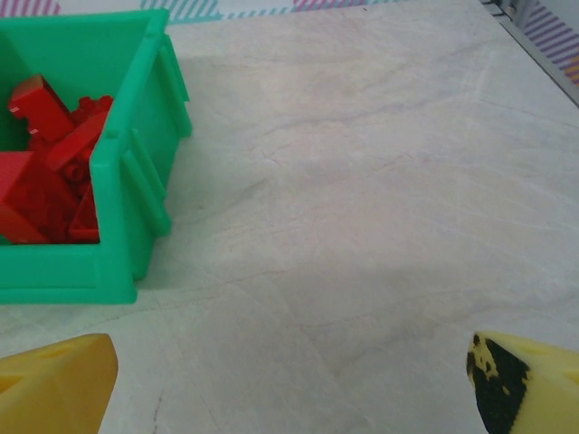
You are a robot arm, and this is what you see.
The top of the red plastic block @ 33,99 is 5.8 centimetres above the table.
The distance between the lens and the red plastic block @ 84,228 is 19.6 centimetres.
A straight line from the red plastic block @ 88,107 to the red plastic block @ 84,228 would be 11.5 centimetres long.
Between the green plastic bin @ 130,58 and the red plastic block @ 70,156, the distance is 8.3 centimetres.
